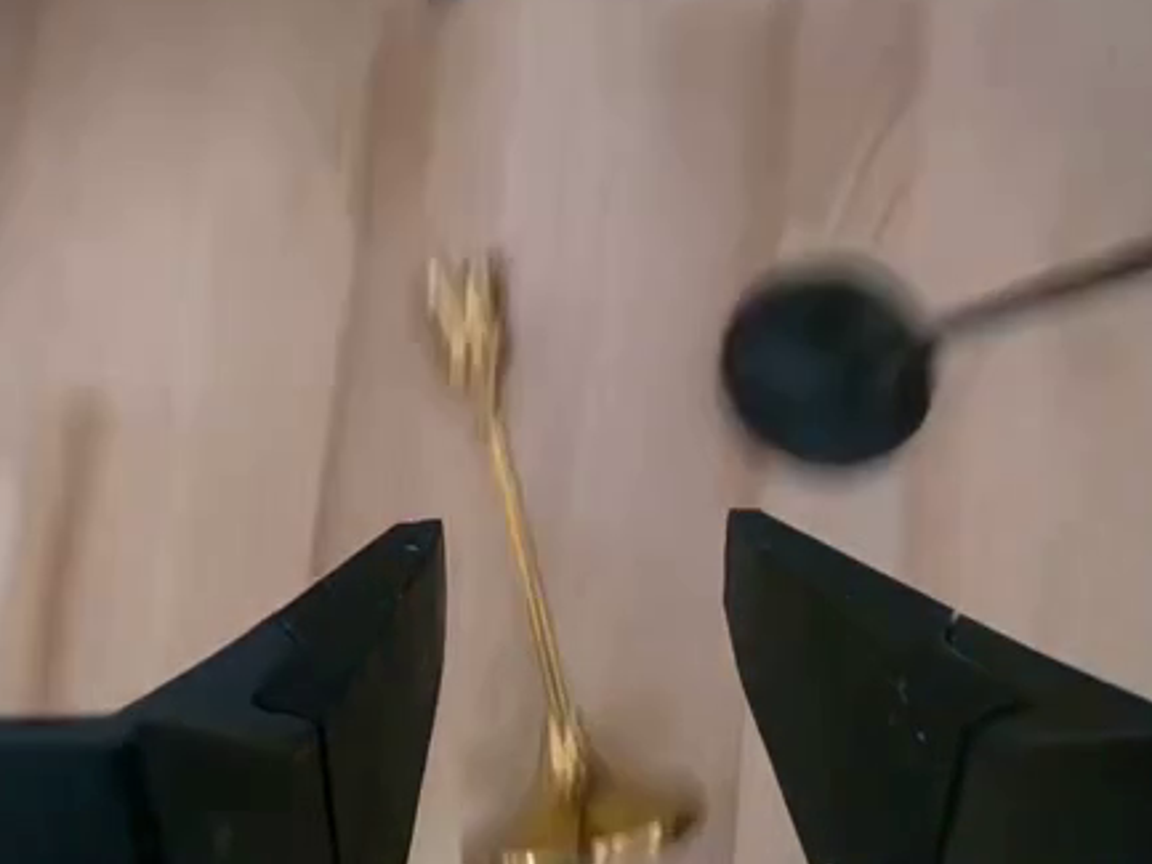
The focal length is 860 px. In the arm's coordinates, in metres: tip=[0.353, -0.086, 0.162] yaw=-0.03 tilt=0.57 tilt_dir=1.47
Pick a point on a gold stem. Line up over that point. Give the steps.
Gold stem: at (520, 543)
Spot straight below the gripper: (524, 582)
Error right in the image ≈ -0.001 m
Error up in the image ≈ 0.012 m
Image right, in the arm's axes = (cos(yaw), sin(yaw)) = (cos(-0.03), sin(-0.03)) = (1.000, -0.030)
Image up, in the arm's axes = (-sin(yaw), cos(yaw)) = (0.030, 1.000)
Move = error right × image right + error up × image up = -0.001 × (1.000, -0.030) + 0.012 × (0.030, 1.000) = (-0.001, 0.012) m
Goal = tip + move = (0.353, -0.086) + (-0.001, 0.012) = (0.352, -0.074) m
Length of the move = √((-0.001)² + 0.012²) = 0.012 m
Lined up to begin with (within 0.02 m)? 0.012 < 0.02, so yes
